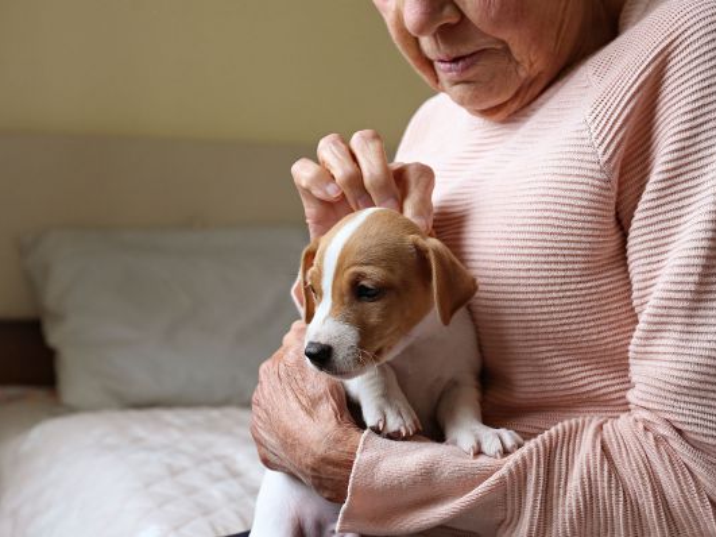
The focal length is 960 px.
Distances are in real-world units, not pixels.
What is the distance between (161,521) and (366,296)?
0.71 meters

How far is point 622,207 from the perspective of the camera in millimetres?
985

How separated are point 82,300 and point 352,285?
1602mm

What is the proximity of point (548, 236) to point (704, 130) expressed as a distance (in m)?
0.20

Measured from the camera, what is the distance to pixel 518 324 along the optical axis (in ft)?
3.46

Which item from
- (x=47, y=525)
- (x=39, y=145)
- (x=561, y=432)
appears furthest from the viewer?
(x=39, y=145)

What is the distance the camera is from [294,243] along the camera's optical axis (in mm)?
2705

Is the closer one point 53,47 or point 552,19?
point 552,19

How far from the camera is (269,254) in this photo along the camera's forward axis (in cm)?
268

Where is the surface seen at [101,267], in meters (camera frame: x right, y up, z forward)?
(-0.66, 0.00, 2.49)

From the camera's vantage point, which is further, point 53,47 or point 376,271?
point 53,47

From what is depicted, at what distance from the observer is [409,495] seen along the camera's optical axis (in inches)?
37.1

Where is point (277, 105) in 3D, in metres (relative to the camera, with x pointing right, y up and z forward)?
(-0.24, 0.49, 2.89)

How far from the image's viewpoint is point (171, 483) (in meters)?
1.72

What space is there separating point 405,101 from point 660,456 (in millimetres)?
2206

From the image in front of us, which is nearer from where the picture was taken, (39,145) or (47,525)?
(47,525)

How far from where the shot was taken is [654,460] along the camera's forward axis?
905 millimetres

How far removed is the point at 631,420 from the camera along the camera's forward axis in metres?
0.95

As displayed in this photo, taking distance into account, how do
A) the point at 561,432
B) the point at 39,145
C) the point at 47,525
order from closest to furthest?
the point at 561,432 < the point at 47,525 < the point at 39,145

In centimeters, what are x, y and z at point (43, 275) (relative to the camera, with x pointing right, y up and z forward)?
(-81, -2, 251)

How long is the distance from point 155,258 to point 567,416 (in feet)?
5.55

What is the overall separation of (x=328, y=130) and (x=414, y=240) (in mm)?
1989

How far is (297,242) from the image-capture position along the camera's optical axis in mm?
2710
